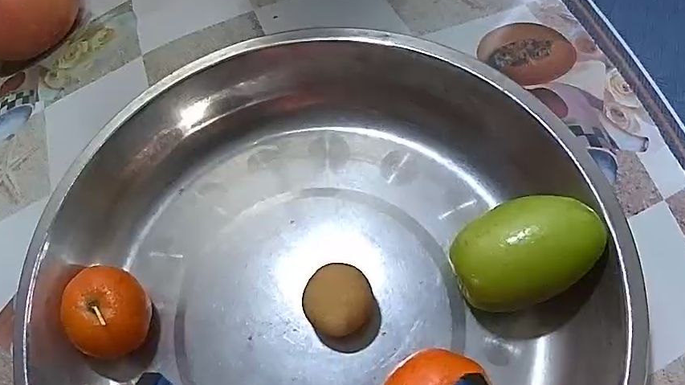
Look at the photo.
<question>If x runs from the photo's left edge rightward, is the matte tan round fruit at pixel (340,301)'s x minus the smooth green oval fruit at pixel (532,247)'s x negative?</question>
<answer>Yes</answer>
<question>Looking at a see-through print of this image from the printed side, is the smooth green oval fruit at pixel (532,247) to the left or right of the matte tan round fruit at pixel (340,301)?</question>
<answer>Right</answer>
